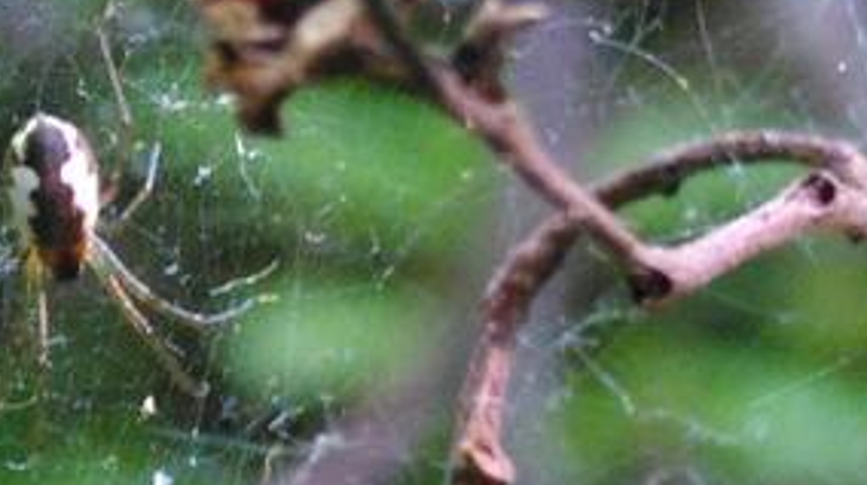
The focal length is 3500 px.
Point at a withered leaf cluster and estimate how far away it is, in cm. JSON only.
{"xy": [349, 4], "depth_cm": 12.0}
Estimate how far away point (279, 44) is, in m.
0.121
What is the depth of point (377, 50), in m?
0.121
